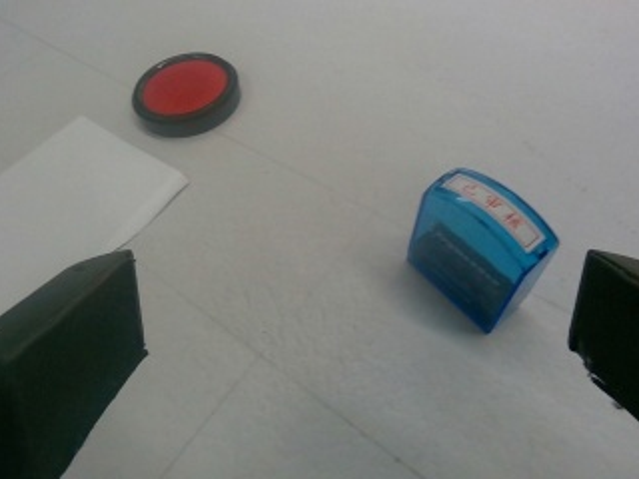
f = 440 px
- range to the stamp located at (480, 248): 15.6cm.
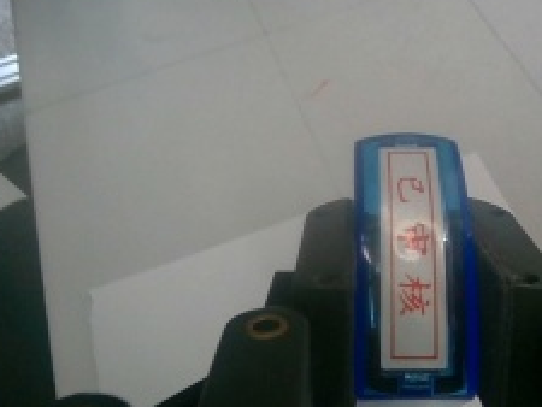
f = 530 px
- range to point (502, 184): 18.0cm.
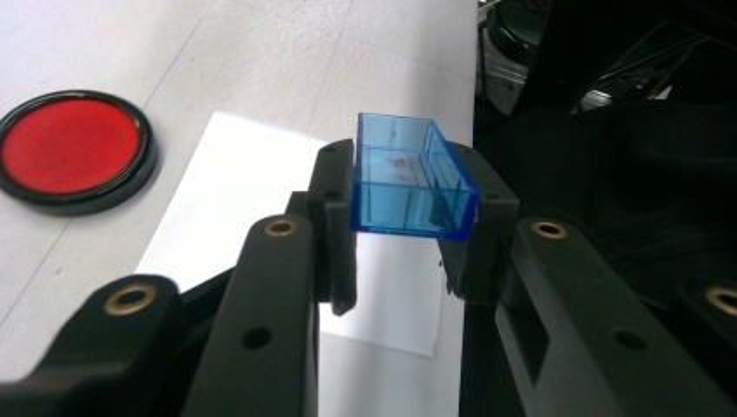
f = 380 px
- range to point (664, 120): 29.7cm.
